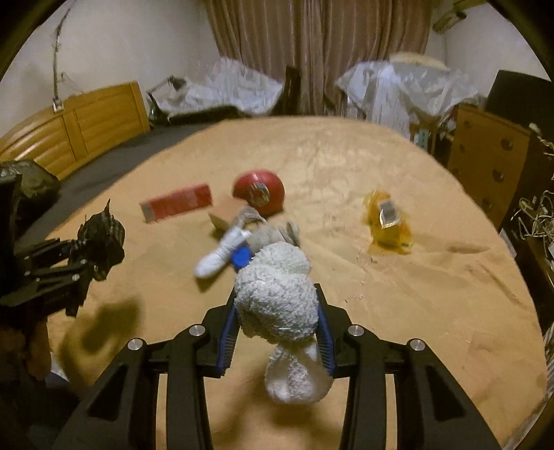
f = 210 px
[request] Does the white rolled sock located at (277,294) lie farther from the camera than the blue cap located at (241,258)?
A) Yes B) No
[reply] B
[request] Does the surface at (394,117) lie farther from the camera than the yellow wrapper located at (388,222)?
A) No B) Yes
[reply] B
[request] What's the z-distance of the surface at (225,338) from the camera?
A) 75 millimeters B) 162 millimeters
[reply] A
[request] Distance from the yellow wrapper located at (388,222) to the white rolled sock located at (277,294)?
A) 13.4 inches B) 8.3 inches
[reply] B
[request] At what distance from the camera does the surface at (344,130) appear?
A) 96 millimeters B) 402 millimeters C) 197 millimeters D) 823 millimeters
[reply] D
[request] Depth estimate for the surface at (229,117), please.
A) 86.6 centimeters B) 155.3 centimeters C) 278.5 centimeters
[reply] B
